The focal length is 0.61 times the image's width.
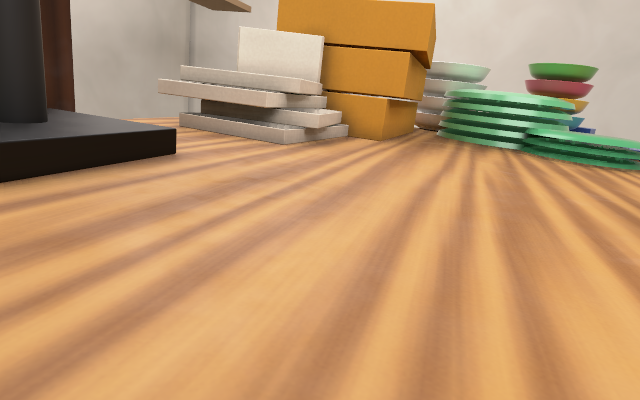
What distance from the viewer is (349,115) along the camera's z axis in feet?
2.840

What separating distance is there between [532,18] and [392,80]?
1.751 m

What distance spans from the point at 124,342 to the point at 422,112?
4.607ft

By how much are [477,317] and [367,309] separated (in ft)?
0.162

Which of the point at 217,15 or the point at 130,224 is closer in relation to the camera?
the point at 130,224

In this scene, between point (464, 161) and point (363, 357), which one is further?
point (464, 161)

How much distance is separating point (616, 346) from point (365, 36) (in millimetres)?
775

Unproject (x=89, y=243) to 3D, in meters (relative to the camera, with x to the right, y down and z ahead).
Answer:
(-0.119, 0.022, 0.204)

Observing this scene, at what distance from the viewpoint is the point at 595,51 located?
2.040 metres

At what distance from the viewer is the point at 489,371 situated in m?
0.139

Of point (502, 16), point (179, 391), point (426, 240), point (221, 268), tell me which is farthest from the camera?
point (502, 16)

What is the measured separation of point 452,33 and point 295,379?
2.445m

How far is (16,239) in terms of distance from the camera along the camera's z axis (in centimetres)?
19.9

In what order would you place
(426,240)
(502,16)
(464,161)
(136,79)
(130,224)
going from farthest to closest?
(136,79) > (502,16) > (464,161) > (426,240) > (130,224)

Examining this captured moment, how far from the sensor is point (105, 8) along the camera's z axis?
2.072 metres

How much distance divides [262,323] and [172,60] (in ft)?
9.252

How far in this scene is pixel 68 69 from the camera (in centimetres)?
51.8

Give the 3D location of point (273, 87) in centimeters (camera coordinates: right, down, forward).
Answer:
(-8.0, -19.3, 68.1)

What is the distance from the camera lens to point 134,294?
0.531 feet

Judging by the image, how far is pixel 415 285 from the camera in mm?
199

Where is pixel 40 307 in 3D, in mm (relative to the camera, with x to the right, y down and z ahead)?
(-103, 40, 146)

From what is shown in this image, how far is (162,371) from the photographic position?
122 mm

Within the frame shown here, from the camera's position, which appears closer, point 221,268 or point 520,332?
point 520,332
